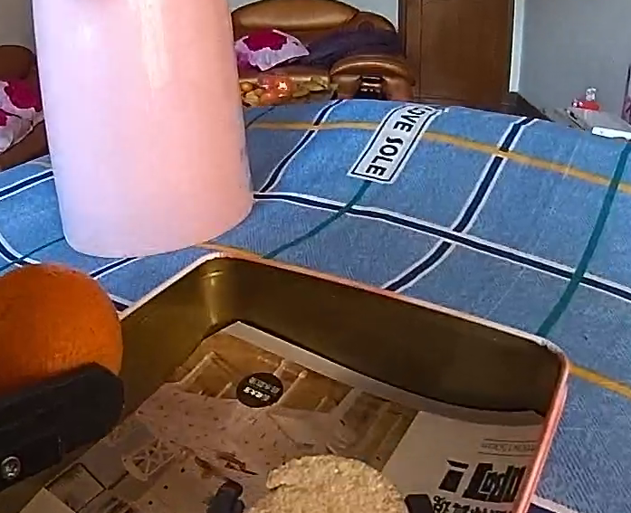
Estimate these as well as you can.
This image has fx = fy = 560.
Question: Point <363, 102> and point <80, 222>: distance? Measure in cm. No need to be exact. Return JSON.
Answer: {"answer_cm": 24}

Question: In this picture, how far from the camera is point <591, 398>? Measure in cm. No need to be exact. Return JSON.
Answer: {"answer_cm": 21}

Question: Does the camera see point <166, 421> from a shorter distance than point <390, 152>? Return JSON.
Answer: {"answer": true}

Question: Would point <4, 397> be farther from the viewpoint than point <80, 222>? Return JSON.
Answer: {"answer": false}

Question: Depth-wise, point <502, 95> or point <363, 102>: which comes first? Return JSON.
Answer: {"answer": "point <363, 102>"}

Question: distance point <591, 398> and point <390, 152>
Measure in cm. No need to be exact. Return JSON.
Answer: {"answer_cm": 23}

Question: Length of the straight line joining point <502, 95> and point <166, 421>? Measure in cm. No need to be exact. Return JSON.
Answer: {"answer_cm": 454}

